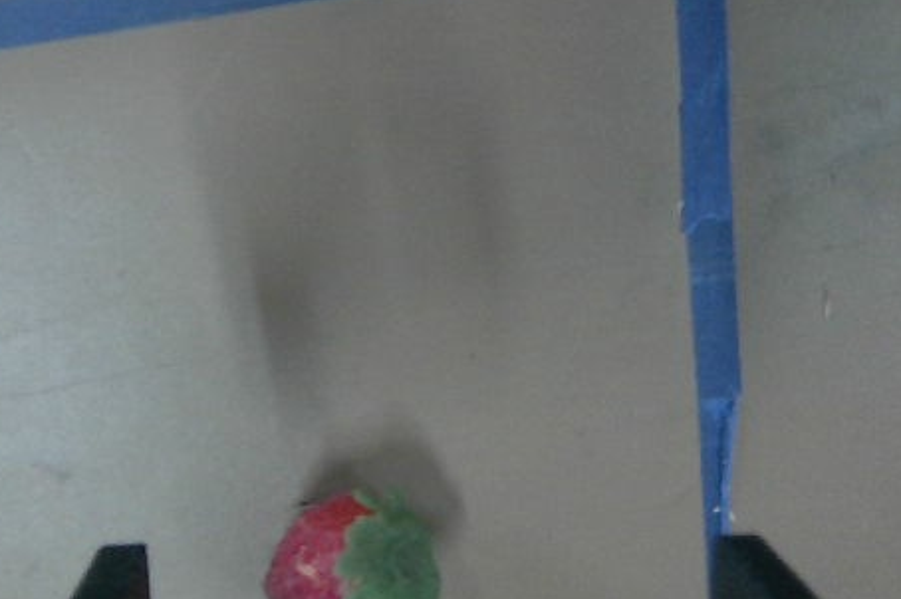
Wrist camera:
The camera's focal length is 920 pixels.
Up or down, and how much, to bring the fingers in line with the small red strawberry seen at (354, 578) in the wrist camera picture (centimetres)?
down by 1.0 centimeters
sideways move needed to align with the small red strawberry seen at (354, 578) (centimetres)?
left by 1.2 centimeters
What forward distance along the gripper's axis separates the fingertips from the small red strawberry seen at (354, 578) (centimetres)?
1.3 centimeters
